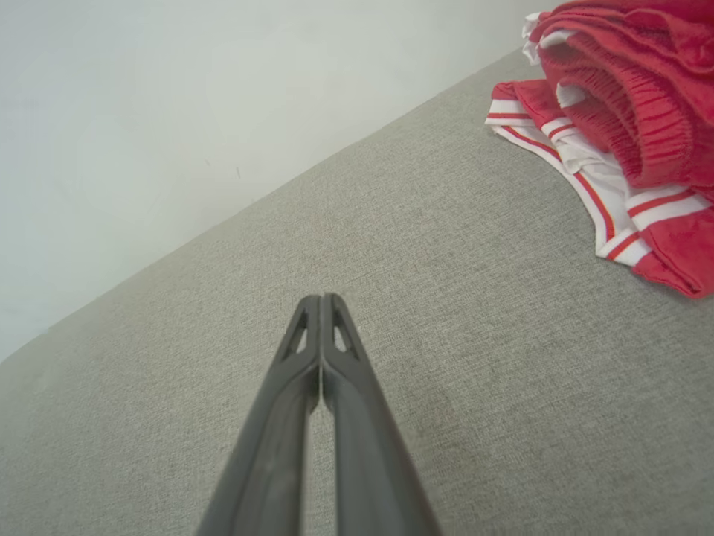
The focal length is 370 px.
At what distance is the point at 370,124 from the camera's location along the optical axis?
1.973 ft

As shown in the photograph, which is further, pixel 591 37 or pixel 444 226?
pixel 444 226

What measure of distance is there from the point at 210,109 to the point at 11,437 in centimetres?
48.7

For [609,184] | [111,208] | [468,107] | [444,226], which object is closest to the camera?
[609,184]

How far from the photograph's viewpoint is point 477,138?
0.293 m

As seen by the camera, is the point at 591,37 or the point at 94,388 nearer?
the point at 591,37

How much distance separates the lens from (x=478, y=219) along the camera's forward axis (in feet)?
0.744

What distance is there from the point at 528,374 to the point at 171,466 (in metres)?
0.206

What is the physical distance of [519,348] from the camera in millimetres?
163

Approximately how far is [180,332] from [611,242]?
0.973 ft

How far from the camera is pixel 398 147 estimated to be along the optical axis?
0.353 metres

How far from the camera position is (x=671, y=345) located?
5.47 inches

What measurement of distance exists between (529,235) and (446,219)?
5.3 cm

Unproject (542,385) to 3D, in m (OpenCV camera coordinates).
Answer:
(0.077, 0.049, 0.149)

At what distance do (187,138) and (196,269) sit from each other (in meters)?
0.306

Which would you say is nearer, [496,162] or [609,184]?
[609,184]

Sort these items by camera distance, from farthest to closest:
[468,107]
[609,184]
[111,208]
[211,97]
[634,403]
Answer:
[111,208]
[211,97]
[468,107]
[609,184]
[634,403]

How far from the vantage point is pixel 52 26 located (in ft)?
1.518

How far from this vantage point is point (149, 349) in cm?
29.2

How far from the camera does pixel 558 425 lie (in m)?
0.138

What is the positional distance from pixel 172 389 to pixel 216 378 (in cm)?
4.2

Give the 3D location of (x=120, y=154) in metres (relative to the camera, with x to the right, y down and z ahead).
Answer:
(-0.380, -0.183, 0.564)

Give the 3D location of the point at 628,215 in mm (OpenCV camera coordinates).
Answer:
(127, -24, 175)
